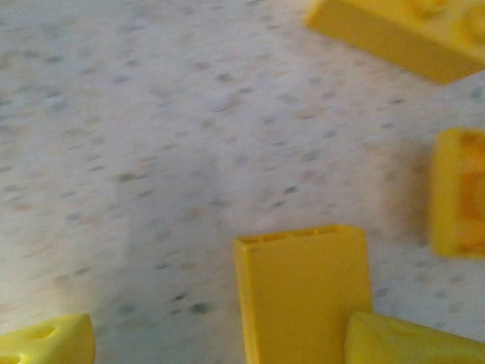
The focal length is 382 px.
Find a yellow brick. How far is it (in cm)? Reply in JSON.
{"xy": [302, 308], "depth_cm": 9.3}
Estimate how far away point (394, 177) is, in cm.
11.2
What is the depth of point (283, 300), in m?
0.093
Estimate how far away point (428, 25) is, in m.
0.093
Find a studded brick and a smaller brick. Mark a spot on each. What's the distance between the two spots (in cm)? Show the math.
Studded brick: at (415, 7), depth ≈ 9.2 cm
Smaller brick: at (478, 192), depth ≈ 9.2 cm
Gap in the image plane ≈ 4.8 cm
Depth gap = 9.2 − 9.2 = 0.0 cm
Straight-line distance = √(gap in the image plane² + depth gap²) = √(4.8² + 0.0²) = 4.8 cm
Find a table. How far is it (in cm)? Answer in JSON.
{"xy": [94, 99], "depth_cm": 10.2}
